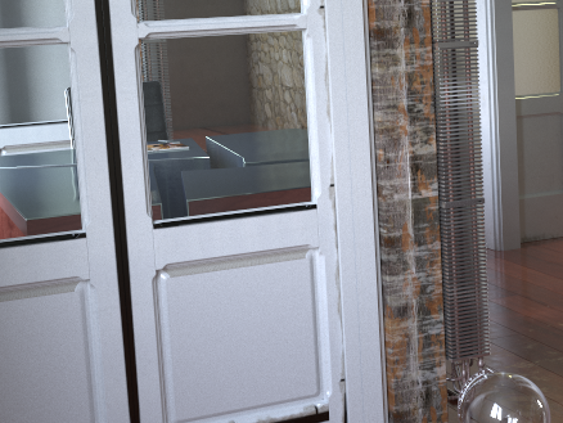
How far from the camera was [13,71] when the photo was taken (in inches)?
97.2

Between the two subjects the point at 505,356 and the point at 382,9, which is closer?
the point at 382,9

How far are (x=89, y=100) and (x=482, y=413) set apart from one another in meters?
1.16

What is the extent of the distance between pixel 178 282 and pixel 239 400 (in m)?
0.33

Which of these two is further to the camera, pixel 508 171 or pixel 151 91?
pixel 508 171

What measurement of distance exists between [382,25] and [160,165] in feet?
2.05

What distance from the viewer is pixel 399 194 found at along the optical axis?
9.13 feet

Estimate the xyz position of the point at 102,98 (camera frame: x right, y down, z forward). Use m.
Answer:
(-0.39, -0.25, 2.53)

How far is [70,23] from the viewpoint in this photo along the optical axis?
2479mm

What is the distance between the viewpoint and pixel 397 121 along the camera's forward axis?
2752 millimetres

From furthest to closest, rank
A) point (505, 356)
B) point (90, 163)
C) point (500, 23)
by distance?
1. point (500, 23)
2. point (505, 356)
3. point (90, 163)

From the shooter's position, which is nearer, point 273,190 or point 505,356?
point 273,190

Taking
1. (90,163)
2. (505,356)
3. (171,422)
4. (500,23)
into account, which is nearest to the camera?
(90,163)

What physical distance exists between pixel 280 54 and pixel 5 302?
832 millimetres

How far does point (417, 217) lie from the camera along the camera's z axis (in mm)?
2806

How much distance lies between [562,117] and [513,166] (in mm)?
426

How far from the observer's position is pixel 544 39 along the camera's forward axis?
18.0 feet

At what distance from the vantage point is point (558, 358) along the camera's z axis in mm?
3774

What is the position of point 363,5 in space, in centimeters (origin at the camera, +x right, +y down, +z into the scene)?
(20, -49, 271)

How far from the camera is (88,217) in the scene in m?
2.56

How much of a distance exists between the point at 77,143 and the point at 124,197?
0.52ft

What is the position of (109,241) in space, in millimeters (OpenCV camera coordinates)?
(-381, 64, 2576)

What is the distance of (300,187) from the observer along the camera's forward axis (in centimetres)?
273
